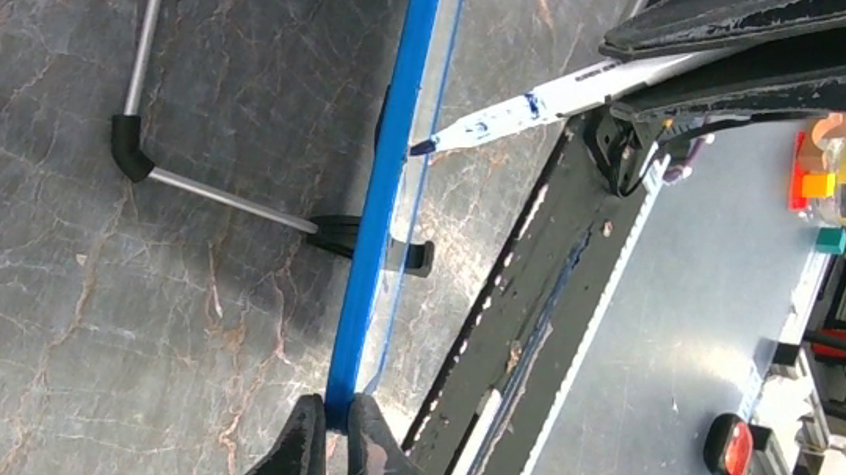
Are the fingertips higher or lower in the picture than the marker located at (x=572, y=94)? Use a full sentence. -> The fingertips are lower in the picture.
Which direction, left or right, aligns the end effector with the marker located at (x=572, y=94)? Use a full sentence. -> Compared with the jaws, the marker located at (x=572, y=94) is off to the right.
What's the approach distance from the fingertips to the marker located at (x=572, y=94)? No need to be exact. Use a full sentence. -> Projected onto the approach axis, the distance from the fingertips to the marker located at (x=572, y=94) comes to 70 mm.
